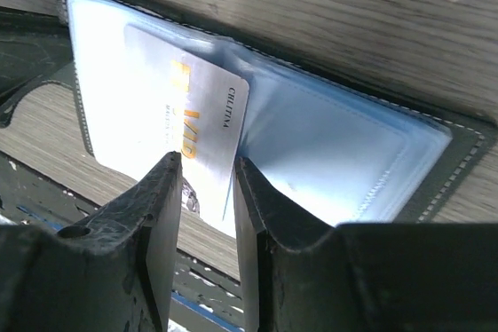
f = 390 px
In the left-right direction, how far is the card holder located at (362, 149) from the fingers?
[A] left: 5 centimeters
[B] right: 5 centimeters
B

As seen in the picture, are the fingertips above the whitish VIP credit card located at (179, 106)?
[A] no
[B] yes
A

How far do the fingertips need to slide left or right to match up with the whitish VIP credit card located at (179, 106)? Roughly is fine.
Left: 1 centimeter

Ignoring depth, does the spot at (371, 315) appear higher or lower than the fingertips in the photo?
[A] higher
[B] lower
B

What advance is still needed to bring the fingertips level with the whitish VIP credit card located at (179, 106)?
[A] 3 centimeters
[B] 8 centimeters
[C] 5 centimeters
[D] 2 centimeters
D

